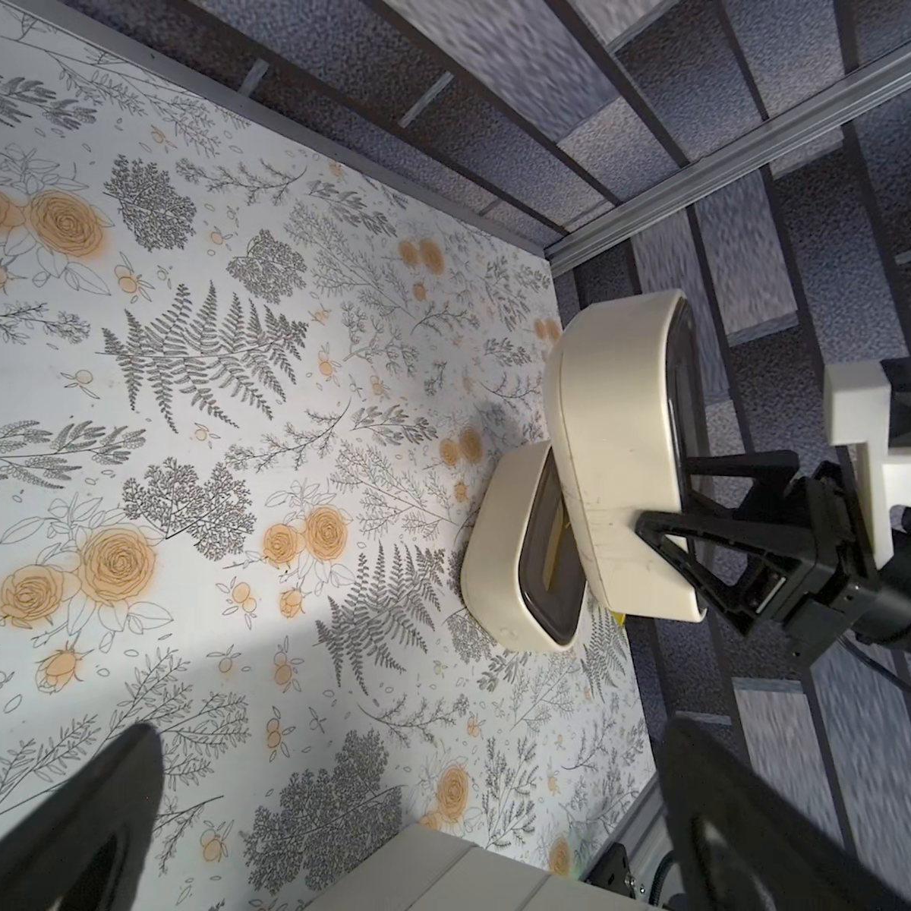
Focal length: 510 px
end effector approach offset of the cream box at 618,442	20.1 cm.
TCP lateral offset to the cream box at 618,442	12.2 cm to the right.
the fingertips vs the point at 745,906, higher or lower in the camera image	Higher.
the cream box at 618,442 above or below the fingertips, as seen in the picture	Above.
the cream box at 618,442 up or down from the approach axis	Down.
